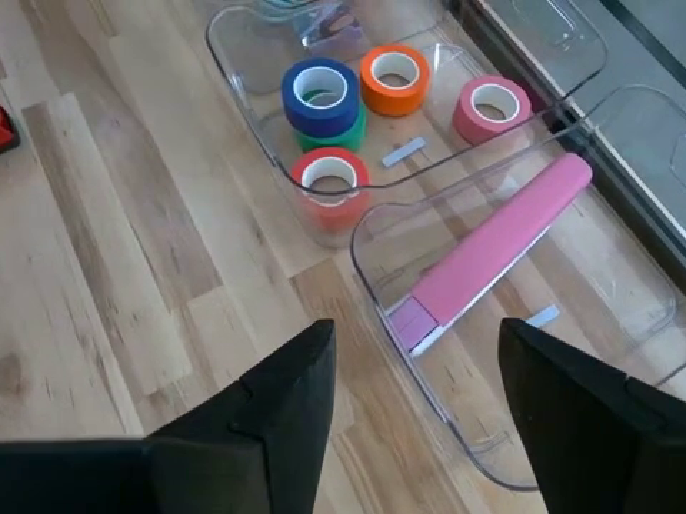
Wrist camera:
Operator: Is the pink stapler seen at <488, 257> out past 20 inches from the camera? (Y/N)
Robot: N.
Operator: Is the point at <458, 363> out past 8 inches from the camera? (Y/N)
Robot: Y.
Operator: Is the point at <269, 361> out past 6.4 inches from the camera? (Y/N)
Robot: N.
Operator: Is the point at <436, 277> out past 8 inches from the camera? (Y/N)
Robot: Y.
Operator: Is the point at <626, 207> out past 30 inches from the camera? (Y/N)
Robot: N.
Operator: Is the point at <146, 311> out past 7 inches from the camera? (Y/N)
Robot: Y.
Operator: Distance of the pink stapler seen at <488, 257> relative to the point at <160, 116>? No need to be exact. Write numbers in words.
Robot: Twelve inches.
